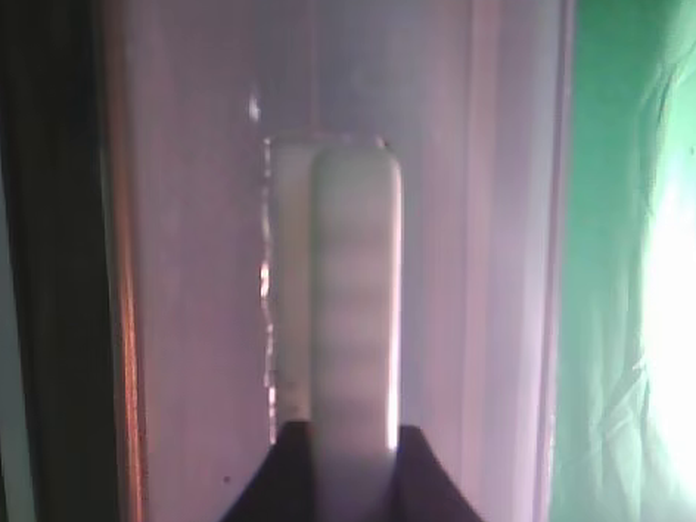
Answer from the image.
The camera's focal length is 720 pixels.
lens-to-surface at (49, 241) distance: 11.0 in
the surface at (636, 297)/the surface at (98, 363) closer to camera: the surface at (98, 363)
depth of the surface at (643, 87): 19.3 in
